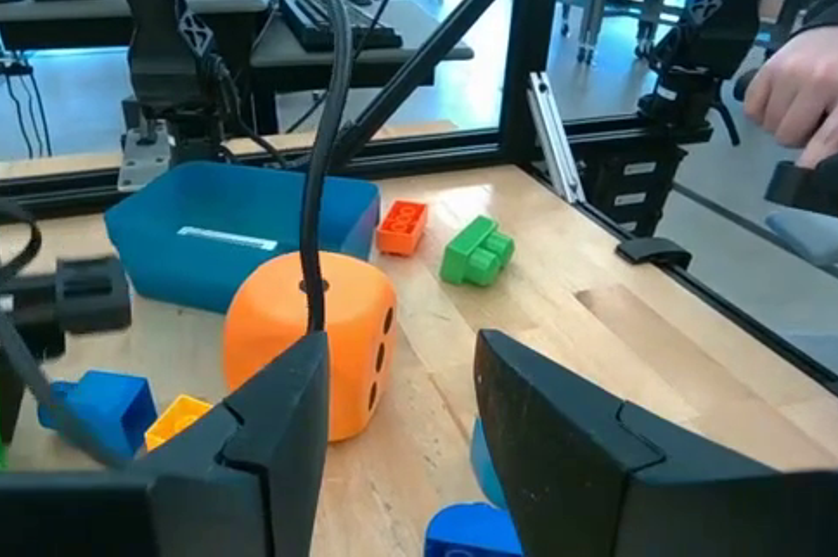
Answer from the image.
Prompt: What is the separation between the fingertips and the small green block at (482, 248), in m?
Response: 0.351m, roughly.

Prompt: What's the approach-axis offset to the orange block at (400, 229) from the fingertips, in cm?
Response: That'd be 36.4cm.

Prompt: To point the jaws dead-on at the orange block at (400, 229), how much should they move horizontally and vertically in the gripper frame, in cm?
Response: Aligning the claw with the orange block at (400, 229) in the gripper's frame takes 3.6cm to the right and 9.1cm down.

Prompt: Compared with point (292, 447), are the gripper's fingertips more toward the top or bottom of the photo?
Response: The gripper's fingertips are closer to the top edge than point (292, 447).

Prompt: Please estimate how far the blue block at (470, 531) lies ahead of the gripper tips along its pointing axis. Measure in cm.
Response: 8.2cm ahead.

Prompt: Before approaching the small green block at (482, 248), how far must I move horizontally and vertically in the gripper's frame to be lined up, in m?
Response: The sideways and vertical offset from the gripper's axis to the small green block at (482, 248) is 0.097m to the right and 0.094m down.

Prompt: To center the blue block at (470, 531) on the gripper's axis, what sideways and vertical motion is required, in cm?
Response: The alignment correction needed for the blue block at (470, 531) in the gripper frame is 4.1cm to the right and 13.3cm down.

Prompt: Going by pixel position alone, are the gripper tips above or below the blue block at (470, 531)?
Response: In the image, the gripper tips are above the blue block at (470, 531).

